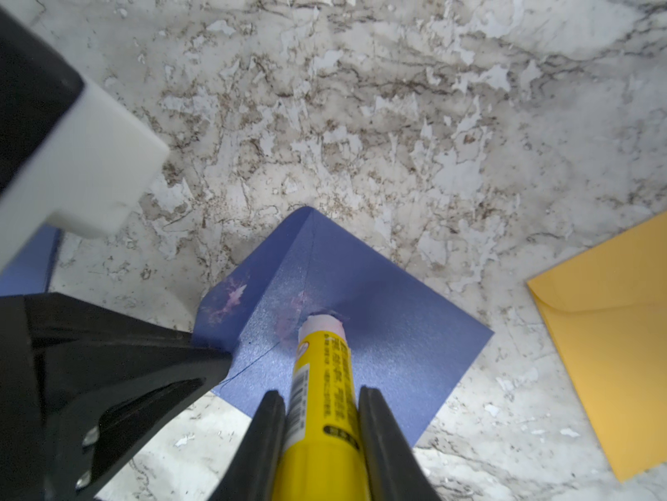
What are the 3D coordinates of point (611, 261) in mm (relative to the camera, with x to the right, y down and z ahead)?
(136, 5, 148)

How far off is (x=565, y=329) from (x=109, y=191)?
0.641ft

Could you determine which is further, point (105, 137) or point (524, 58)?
point (524, 58)

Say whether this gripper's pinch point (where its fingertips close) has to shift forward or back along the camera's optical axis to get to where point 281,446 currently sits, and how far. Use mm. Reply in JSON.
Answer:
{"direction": "back", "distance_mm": 26}

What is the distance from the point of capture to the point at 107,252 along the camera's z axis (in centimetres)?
14.7

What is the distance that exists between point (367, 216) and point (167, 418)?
12.5cm

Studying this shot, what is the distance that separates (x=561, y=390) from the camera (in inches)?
6.05

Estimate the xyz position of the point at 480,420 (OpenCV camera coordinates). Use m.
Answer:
(0.077, 0.084, 0.155)

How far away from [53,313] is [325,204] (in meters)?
0.115

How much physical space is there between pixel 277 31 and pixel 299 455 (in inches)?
6.51

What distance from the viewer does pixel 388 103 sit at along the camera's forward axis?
0.142 meters

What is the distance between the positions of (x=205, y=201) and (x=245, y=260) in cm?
3.8

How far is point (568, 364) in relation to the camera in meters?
0.151

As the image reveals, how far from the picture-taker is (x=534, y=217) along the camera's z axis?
0.480 ft

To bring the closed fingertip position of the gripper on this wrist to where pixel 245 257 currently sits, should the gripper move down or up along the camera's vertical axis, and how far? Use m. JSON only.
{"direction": "up", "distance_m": 0.047}

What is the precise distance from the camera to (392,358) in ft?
0.474

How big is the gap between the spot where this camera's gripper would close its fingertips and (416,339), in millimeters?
68

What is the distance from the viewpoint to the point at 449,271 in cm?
14.8

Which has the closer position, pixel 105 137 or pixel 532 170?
pixel 105 137

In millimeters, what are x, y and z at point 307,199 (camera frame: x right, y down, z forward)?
(-14, -25, 145)

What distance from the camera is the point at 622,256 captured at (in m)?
0.147

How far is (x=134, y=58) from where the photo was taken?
0.456ft

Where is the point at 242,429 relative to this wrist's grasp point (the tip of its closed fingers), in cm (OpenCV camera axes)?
(-4.6, 4.4, 6.0)

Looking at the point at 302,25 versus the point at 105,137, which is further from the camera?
the point at 302,25

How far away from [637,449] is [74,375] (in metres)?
0.251
